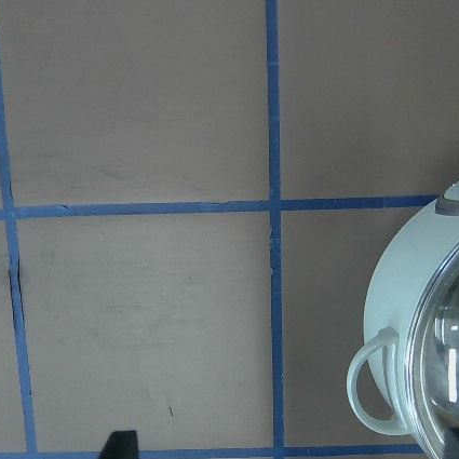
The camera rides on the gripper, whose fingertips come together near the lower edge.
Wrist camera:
Prompt: From the camera, how far is the pot at pixel (x=391, y=281)? I need it in millimeters.
Response: about 392 mm

Prompt: I'd like to know the vertical offset, gripper frame, from my fingers' line to the pot at pixel (x=391, y=281). I need it in millimeters.
Response: up by 17 mm

Prompt: Give me the side offset to the pot at pixel (x=391, y=281), measured from the fingertips. I need it in millimeters.
Response: right by 100 mm

